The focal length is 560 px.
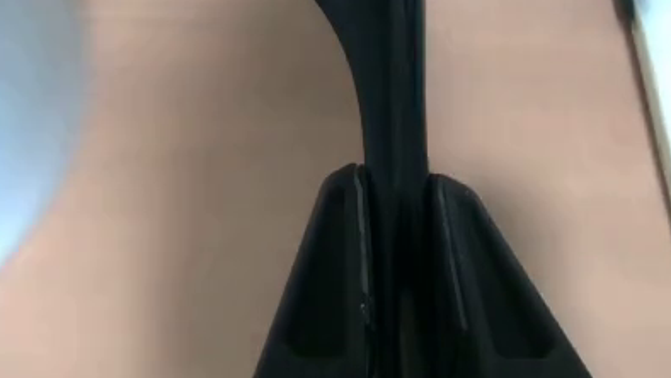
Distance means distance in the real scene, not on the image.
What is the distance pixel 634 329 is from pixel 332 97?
0.128 m

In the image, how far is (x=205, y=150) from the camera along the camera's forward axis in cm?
20.1

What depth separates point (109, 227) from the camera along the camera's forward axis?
195mm

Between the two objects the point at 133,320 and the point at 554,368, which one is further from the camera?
the point at 133,320

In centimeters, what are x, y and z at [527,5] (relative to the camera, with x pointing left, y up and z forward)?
(-7.5, 7.1, 21.5)

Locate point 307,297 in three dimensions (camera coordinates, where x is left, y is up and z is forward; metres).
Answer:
(0.004, -0.017, 0.090)

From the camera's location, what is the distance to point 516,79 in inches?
8.25

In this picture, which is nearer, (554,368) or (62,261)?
(554,368)

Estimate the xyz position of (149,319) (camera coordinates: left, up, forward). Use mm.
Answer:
(61, -43, 184)

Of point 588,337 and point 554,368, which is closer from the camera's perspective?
point 554,368

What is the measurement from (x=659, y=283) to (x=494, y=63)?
0.097 metres

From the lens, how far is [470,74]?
0.211m

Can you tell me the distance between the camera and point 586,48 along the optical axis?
8.23 inches

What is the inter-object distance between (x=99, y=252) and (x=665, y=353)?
19.0cm

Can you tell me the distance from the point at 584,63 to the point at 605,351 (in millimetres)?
105

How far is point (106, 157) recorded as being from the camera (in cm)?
20.1

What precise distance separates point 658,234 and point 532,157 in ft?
0.162

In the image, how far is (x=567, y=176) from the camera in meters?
0.196

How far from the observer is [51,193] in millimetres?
191

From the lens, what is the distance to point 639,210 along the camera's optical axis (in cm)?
18.8

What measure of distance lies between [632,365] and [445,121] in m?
0.103
